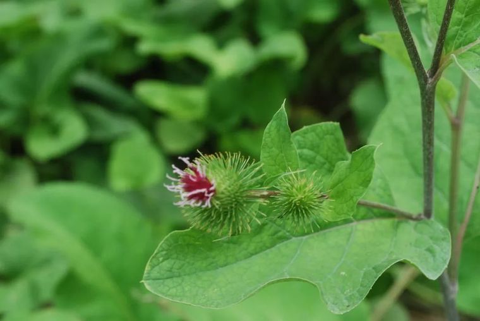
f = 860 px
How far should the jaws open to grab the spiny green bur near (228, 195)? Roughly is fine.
around 23 millimeters
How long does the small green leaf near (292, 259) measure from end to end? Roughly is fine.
around 95 millimeters
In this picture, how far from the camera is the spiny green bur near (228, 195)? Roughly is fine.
around 239 millimeters
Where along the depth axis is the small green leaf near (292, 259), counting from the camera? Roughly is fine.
around 271 millimeters
